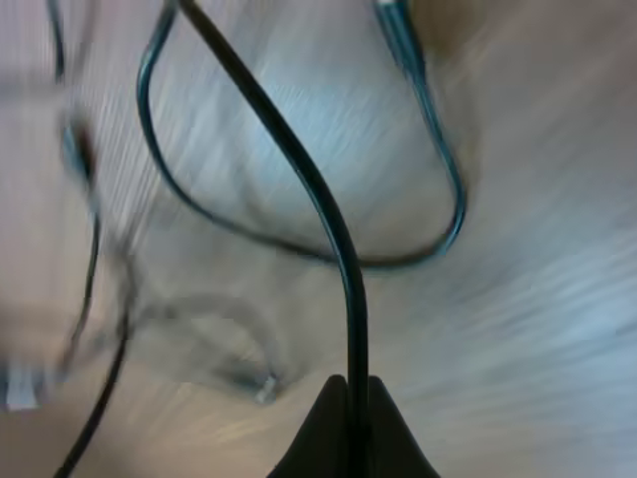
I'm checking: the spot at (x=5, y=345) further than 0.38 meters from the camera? yes
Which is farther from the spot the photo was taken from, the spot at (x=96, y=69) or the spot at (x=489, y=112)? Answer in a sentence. The spot at (x=96, y=69) is farther.
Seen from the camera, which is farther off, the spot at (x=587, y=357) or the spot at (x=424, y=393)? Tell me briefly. Probably the spot at (x=424, y=393).
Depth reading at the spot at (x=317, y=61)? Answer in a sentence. It's 0.134 meters away.
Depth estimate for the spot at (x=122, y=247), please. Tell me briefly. Depth: 0.278 meters.
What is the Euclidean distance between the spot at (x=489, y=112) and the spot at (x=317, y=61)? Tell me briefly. Looks like 0.055 meters.
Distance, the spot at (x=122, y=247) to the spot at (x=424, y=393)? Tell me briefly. About 0.199 meters, straight-line.
